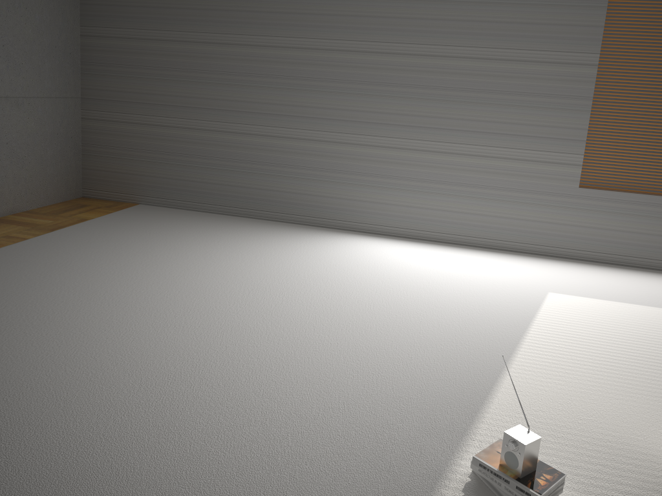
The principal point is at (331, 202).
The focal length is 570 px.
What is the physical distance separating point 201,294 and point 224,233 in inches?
62.3

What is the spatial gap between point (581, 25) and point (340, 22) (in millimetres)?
2114

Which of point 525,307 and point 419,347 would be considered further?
point 525,307

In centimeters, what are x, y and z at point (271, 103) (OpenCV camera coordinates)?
(-59, -98, 565)

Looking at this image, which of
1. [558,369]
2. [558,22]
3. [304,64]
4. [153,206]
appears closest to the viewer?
[558,369]

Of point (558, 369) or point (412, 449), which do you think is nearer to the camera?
point (412, 449)

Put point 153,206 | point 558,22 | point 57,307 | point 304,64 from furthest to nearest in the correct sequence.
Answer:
point 153,206 → point 304,64 → point 558,22 → point 57,307

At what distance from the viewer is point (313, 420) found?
2.40 metres

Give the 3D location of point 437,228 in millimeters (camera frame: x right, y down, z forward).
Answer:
(1025, 249, 5473)

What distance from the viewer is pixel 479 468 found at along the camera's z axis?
81.1 inches

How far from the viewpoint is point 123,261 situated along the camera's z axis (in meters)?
4.27

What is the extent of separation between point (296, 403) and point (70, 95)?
4755 mm

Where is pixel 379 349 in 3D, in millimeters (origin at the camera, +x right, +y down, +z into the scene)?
(266, 801, 3115)

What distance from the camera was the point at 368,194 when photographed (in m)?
5.58

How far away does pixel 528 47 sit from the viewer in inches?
197

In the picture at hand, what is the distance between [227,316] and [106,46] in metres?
3.86

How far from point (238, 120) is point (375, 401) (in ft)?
12.4

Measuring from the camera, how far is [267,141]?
5.73m

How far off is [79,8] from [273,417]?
17.0 ft

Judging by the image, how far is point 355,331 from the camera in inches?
131

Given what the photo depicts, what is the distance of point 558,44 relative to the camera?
495 cm

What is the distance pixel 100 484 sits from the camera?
1.94 m

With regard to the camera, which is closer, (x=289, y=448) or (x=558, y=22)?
(x=289, y=448)
